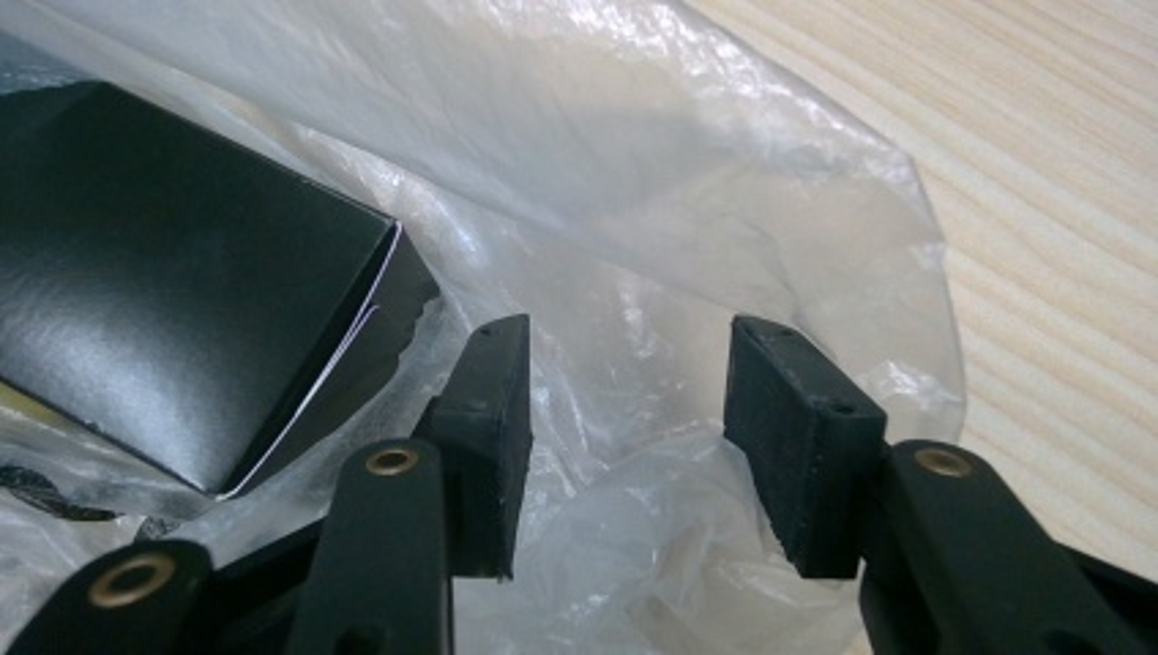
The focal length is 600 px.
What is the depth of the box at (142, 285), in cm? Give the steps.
True size ≈ 5.1 cm
Edges: (78, 418), (214, 138)
Size in the image = √((214 - 78)² + (418 - 138)²) = 311 px
Depth = focal length · true size / size in the image = 600 · 5.1 / 311 = 9.8 cm
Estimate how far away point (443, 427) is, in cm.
7.1
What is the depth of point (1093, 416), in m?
0.145
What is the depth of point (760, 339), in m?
0.090
